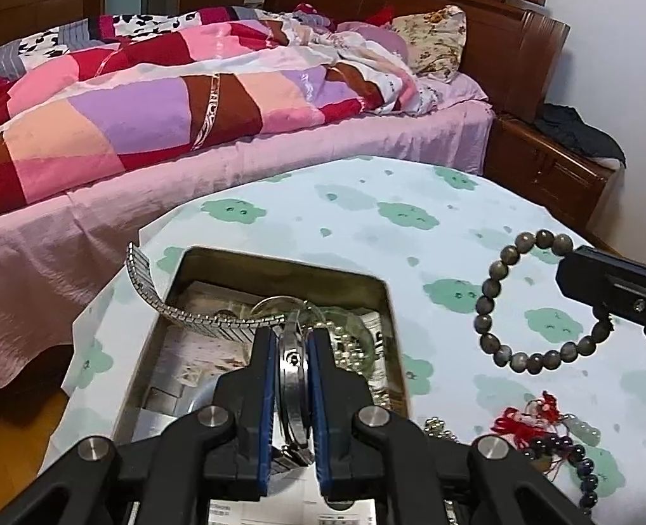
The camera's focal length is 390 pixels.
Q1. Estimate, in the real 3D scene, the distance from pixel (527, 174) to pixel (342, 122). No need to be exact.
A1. 82 cm

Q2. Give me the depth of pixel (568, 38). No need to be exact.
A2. 126 cm

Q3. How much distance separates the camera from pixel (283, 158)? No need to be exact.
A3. 88 cm

